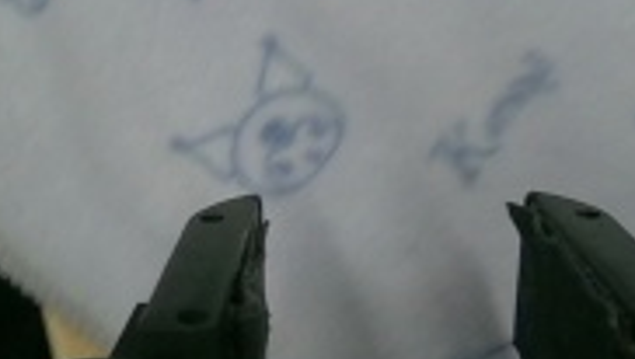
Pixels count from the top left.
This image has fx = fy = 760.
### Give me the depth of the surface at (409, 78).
154 mm

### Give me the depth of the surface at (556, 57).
151 mm

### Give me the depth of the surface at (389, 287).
145 mm

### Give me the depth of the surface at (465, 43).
154 mm

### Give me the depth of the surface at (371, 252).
147 mm

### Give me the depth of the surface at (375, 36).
157 mm

